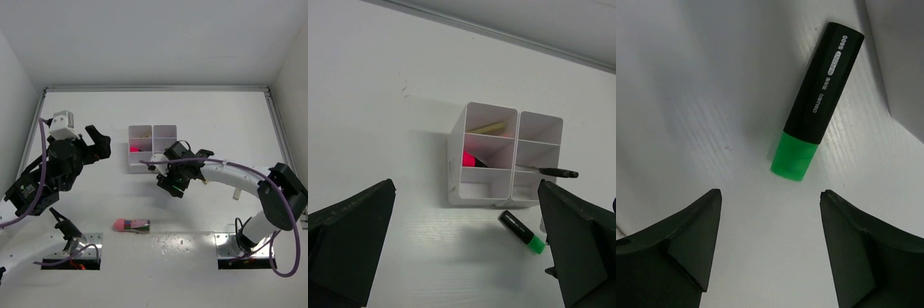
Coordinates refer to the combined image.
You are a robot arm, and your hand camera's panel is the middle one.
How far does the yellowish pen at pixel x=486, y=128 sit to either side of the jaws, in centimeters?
2.6 centimeters right, roughly.
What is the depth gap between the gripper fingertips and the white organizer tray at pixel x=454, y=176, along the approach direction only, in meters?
0.165 meters more.
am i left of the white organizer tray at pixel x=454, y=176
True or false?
False.
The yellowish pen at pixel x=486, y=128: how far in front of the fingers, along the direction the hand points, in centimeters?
The yellowish pen at pixel x=486, y=128: 25.7 centimeters.
